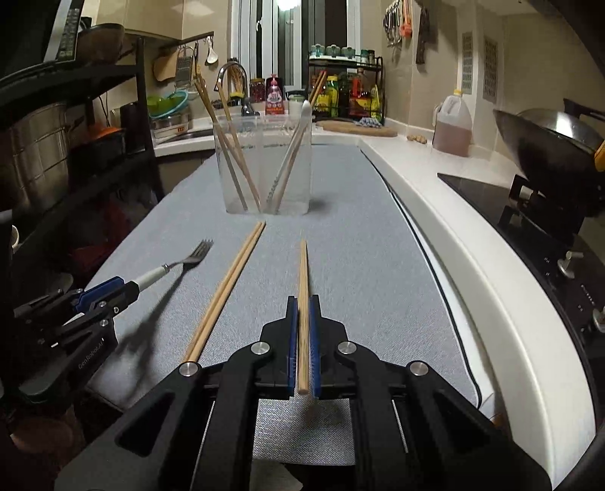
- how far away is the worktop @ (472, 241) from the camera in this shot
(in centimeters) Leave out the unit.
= 21.6
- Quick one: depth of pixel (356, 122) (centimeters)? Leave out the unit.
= 89.3
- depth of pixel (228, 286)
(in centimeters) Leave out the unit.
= 23.7
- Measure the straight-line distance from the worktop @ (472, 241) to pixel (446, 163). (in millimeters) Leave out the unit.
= 424
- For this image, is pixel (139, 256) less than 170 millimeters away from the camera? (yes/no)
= No
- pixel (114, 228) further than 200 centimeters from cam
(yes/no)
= No
